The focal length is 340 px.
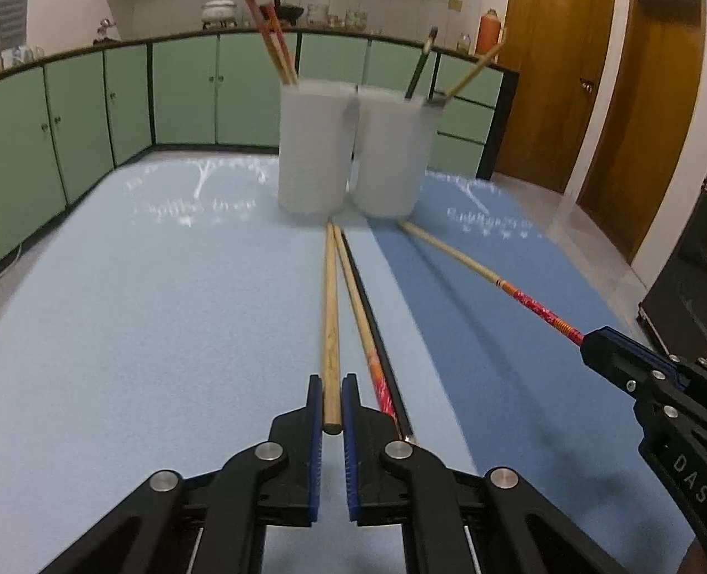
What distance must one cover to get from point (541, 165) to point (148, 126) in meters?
2.873

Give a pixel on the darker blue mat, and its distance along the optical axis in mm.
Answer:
(471, 307), 257 mm

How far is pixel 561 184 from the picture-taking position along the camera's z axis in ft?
7.867

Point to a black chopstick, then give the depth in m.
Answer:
[373, 327], 0.222 m

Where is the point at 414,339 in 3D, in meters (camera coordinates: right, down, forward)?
(0.041, 0.034, 0.222)

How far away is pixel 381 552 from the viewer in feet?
0.383

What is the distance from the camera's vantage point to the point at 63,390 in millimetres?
141

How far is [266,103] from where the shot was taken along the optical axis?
66.82 inches

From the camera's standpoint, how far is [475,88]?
155.8 cm

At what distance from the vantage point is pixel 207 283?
0.762 ft

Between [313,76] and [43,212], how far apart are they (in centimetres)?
151.8

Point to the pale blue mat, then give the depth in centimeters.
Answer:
(108, 335), 17.9 centimeters

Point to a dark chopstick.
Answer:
(419,66)

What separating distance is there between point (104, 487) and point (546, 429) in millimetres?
251

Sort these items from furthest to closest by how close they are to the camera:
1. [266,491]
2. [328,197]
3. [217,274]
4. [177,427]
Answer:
[328,197], [217,274], [177,427], [266,491]

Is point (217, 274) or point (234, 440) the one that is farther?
point (217, 274)

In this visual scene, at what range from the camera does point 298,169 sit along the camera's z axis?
29.8cm

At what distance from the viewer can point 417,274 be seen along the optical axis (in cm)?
27.8

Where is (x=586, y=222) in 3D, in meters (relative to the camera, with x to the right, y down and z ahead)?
(1.708, -0.477, 2.038)

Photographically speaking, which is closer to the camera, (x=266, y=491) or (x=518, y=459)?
(x=266, y=491)

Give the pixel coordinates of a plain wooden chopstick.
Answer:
(329,319)

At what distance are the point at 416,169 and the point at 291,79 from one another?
0.147 m
